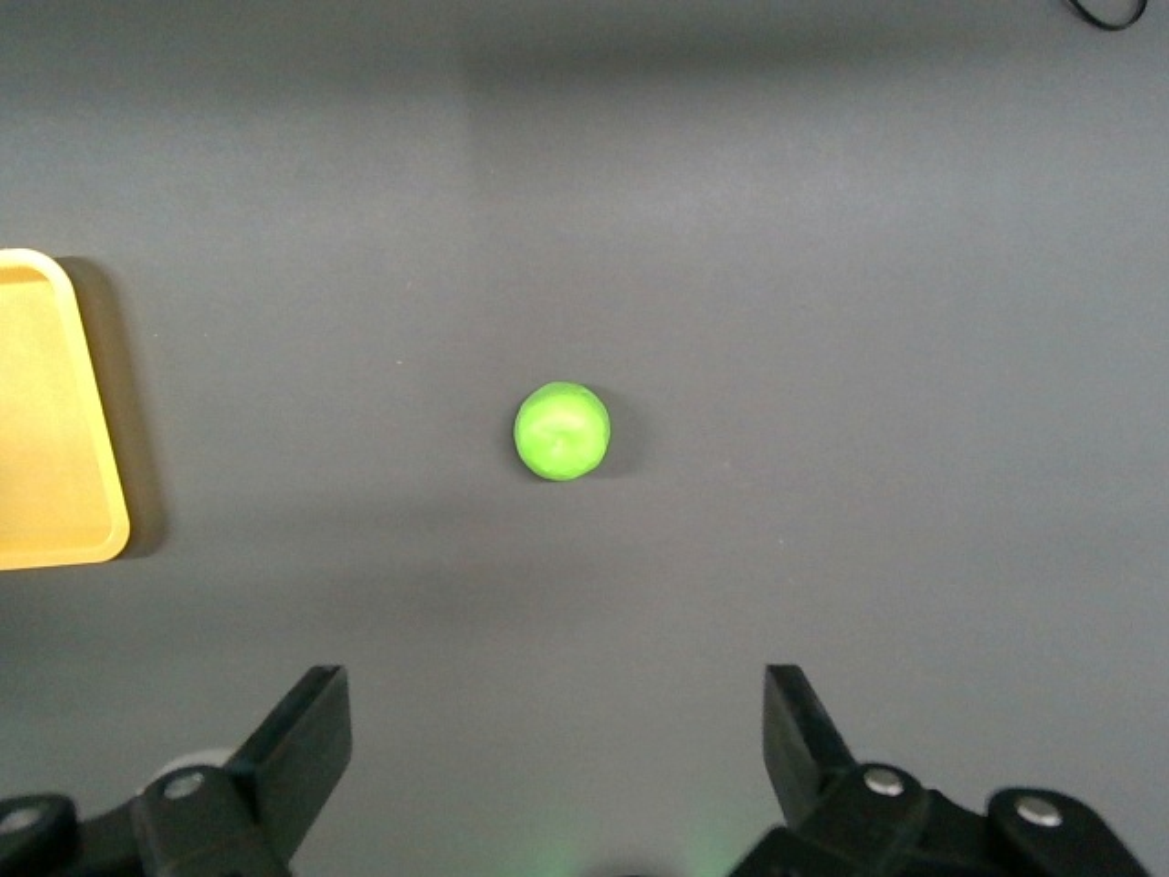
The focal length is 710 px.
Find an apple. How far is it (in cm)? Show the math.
Pixel: (561, 433)
Opposite edges: (562, 382), (562, 481)
Apparent size = 481 - 382 = 99 px
True size ~ 7.8 cm
Depth = focal length * true size / apparent size = 710 * 7.8 / 99 = 55.9 cm
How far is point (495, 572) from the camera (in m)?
0.640
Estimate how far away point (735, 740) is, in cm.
67.6
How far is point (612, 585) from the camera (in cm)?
64.2
